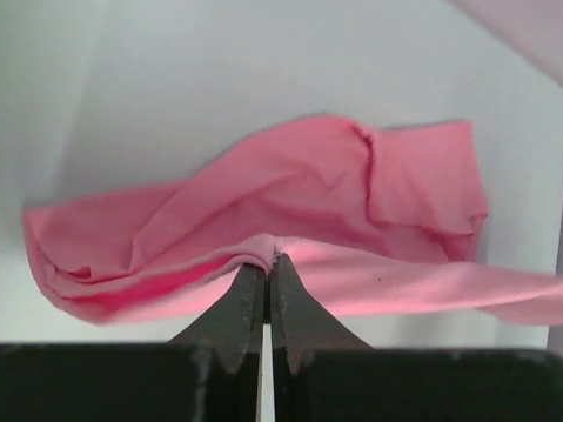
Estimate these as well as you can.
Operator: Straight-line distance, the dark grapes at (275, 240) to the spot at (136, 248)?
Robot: I can't tell, because I don't see any dark grapes.
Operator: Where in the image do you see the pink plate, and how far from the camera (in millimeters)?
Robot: I don't see the pink plate anywhere in the frame.
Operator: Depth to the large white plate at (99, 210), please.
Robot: I don't see any large white plate in this image.
Operator: What depth would a depth sensor at the camera report for the pink t-shirt at (363, 219)?
Robot: Approximately 557 millimetres
Operator: Could you check if the spot at (156, 213) is closer to the camera than 500 millimetres? Return a boolean.
Robot: True
